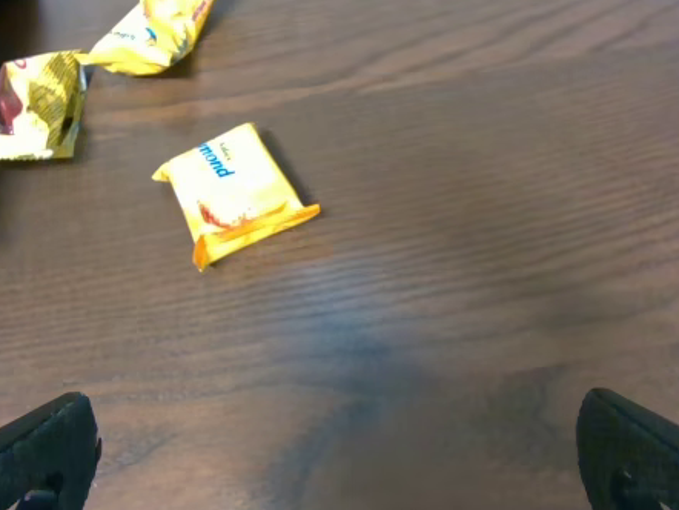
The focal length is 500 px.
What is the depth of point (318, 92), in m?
0.300
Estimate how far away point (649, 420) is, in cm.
7.8
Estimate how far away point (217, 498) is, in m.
0.181
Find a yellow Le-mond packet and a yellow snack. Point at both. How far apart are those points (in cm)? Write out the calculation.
Yellow Le-mond packet: pixel (235, 194), depth ≈ 23.0 cm
Yellow snack: pixel (28, 128), depth ≈ 26.0 cm
Difference across the image ≈ 12.2 cm
Depth difference = 26.0 − 23.0 = 3.0 cm
Distance = √(difference across the image² + depth difference²) = √(12.2² + 3.0²) = 12.6 cm
